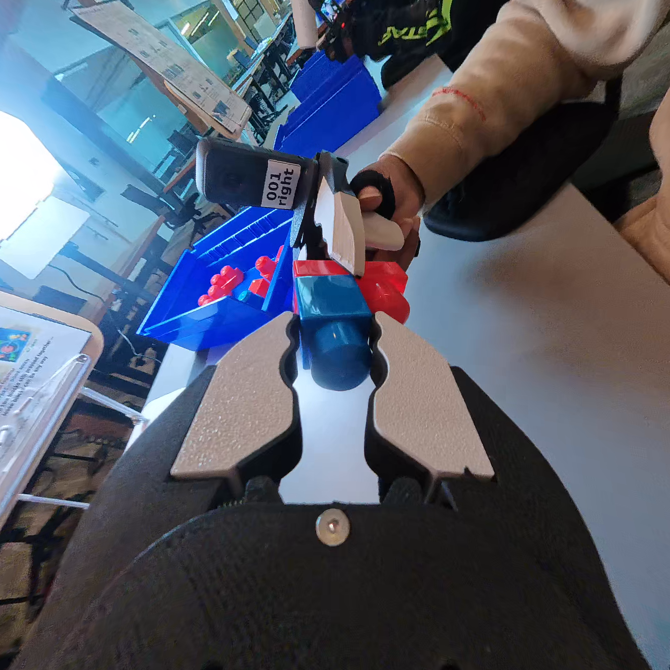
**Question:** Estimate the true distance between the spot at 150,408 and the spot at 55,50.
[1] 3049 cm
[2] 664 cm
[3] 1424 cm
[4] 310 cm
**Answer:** [2]

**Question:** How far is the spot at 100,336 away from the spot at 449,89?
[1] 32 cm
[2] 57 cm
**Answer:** [2]

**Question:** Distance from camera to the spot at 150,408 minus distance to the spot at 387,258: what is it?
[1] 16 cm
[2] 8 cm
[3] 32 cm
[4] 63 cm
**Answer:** [3]

